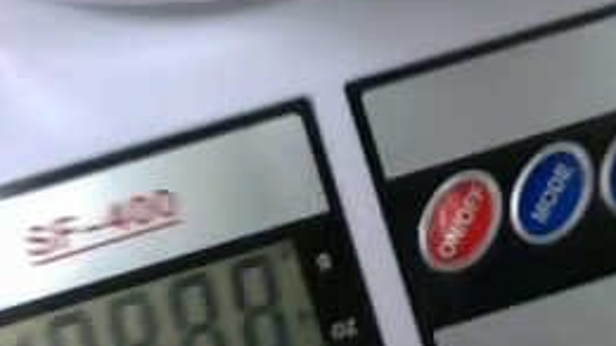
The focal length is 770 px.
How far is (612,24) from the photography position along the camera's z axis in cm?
11.1

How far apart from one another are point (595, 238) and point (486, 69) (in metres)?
0.03

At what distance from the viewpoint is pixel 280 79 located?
11.4 centimetres

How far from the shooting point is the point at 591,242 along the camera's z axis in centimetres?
11.0

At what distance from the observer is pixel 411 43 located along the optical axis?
0.372 ft

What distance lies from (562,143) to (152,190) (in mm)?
61

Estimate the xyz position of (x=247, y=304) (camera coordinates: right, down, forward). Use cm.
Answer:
(-0.9, 1.9, 11.4)

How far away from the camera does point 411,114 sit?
0.11m

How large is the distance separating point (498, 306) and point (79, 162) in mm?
65

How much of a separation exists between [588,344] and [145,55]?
3.08 inches

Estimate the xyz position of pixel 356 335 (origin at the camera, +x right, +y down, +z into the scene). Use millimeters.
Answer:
(7, 24, 112)

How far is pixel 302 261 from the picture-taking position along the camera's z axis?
0.11 m

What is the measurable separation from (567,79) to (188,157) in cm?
5.7

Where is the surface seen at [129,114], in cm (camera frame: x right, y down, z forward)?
(-2.6, -0.8, 11.6)

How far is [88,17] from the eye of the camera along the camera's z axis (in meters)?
0.12

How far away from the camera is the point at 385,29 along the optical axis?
0.11 metres

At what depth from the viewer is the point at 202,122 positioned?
11.5cm

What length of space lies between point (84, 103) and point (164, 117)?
1.2 cm
